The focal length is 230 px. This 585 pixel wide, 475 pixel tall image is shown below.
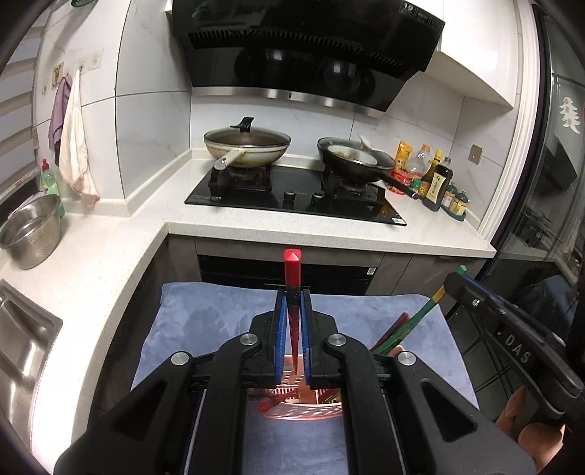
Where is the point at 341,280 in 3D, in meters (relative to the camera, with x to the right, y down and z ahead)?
(0.165, 0.144, 0.744)

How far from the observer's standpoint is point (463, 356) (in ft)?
2.805

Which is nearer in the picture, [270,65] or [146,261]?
[146,261]

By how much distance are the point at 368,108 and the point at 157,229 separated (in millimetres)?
957

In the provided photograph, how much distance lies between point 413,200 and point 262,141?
0.755 metres

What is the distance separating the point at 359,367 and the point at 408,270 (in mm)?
795

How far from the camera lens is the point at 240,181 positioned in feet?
2.556

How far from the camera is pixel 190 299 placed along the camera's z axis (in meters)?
0.434

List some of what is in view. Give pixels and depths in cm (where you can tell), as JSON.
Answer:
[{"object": "black pan", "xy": [355, 161]}, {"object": "blue cloth-covered table", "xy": [205, 322], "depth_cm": 40.0}, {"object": "sink", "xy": [18, 351]}, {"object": "kitchen counter", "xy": [329, 234], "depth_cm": 62.0}, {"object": "lidded wok", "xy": [247, 144], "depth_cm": 66.6}, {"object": "pink utensil basket", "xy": [304, 411], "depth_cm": 22.7}]

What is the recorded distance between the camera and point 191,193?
2.231 feet

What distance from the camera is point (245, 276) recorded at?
2.321ft

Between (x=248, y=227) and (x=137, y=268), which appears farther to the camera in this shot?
(x=248, y=227)

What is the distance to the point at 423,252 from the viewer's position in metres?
0.677

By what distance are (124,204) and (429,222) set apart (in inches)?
43.02

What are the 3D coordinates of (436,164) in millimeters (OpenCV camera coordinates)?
(691, -351, 884)

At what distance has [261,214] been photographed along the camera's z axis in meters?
0.652

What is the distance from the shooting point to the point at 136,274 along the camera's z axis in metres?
0.408

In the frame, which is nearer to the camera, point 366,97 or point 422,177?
point 366,97
